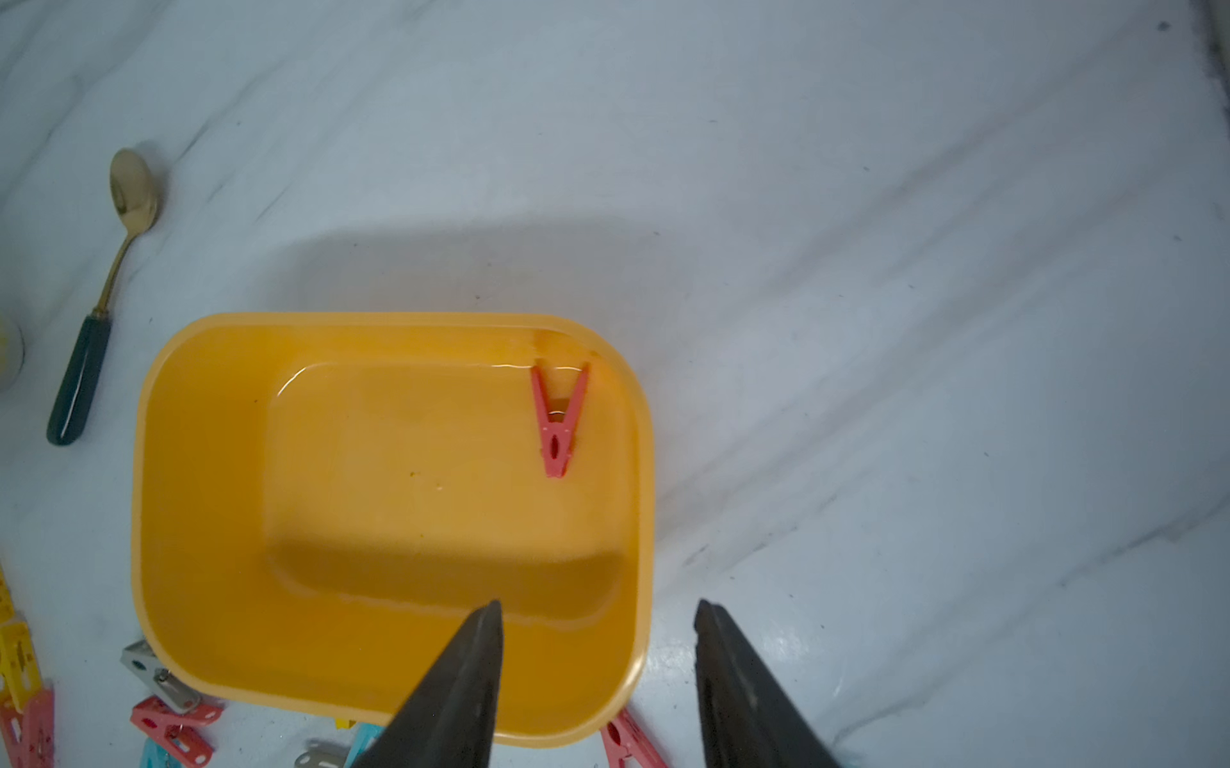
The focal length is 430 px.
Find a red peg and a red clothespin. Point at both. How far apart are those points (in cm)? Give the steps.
Red peg: at (625, 742), depth: about 22.0 cm
Red clothespin: at (168, 729), depth: about 26.3 cm
Gap in the image plane: about 27.9 cm
Depth gap = 26.3 - 22.0 = 4.3 cm
Distance = sqrt(gap in the image plane^2 + depth gap^2) = sqrt(27.9^2 + 4.3^2) = 28.2 cm
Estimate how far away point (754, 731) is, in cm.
6.2
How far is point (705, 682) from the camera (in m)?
0.09
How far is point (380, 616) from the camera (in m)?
0.24
